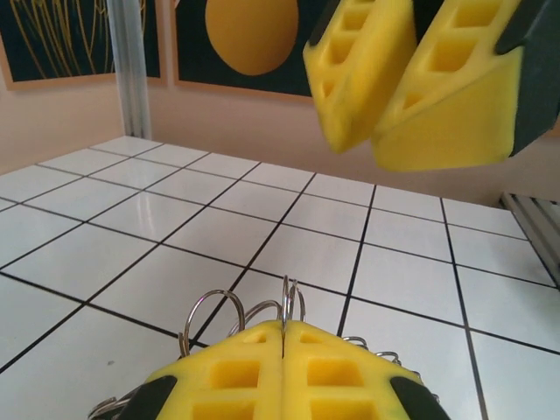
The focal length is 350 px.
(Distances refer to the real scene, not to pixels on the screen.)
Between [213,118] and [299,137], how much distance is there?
0.184 metres

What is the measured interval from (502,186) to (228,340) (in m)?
0.633

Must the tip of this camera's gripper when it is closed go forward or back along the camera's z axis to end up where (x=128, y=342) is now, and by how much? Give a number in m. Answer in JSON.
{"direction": "forward", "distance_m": 0.155}

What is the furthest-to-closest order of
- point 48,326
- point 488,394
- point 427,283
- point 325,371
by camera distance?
1. point 427,283
2. point 48,326
3. point 488,394
4. point 325,371

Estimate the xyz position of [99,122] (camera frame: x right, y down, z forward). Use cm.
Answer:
(-35.3, -17.7, 67.8)

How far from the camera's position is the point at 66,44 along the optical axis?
0.581 metres

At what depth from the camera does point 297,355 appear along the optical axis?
0.072m

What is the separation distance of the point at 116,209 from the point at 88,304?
17.0cm

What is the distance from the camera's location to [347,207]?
47.9 cm

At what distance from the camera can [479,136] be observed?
91 mm

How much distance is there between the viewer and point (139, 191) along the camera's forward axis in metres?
0.473

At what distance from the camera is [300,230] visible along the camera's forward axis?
412mm

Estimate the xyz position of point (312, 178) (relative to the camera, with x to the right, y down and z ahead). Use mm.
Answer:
(56, -55, 568)

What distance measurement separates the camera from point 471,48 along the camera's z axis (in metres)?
0.087

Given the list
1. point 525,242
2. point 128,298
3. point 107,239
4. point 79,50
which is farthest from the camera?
point 79,50

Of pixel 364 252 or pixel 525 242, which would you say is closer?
pixel 364 252

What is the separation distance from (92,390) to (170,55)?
2.088ft

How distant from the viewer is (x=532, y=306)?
1.047ft

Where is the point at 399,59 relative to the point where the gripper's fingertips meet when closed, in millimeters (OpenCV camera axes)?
(42, -88, 29)

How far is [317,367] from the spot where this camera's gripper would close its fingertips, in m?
0.022

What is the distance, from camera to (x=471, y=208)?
50.9cm

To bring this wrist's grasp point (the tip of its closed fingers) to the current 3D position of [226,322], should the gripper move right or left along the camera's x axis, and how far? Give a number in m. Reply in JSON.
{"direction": "left", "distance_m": 0.043}

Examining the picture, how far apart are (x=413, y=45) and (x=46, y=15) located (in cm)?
63.7

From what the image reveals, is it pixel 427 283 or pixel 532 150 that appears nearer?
pixel 427 283

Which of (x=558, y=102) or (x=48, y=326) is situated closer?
(x=558, y=102)

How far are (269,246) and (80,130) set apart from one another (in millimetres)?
481

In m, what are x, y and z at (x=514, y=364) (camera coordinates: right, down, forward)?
(0.178, 0.115, 0.258)
